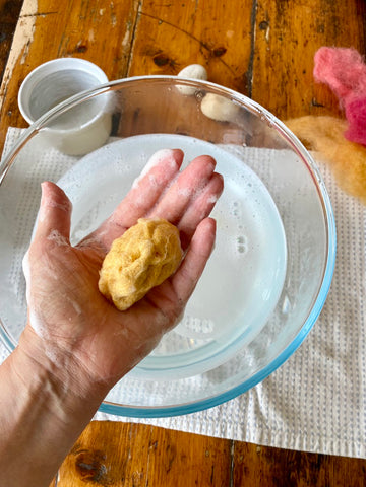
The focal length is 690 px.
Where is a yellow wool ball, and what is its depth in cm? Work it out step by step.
Pixel: (139, 261)
Endpoints: (108, 298), (172, 225)
Apparent span = √((172 - 108)² + (298 - 225)²) = 97 px
Physical span ≈ 6.6 cm
Distance from the camera = focal length · physical span / apparent span = 690 · 6.6 / 97 = 46.9 cm
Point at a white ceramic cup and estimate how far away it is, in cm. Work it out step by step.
Pixel: (75, 119)
Endpoints: (42, 64), (97, 147)
Apparent span = √((97 - 42)² + (147 - 64)²) = 100 px
Physical span ≈ 8.4 cm
Distance from the camera = focal length · physical span / apparent span = 690 · 8.4 / 100 = 58.0 cm
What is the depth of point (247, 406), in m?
0.51
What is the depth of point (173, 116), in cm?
57.9
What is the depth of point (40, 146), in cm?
55.9
